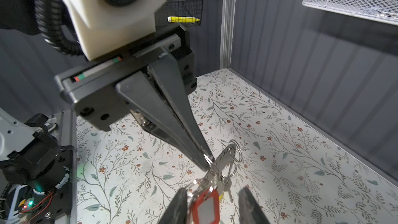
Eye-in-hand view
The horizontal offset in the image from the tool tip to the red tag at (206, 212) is 0.004 metres left.
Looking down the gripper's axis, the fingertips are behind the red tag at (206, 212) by 0.011 metres.
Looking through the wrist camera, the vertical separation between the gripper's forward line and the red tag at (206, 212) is 0.033 metres down.
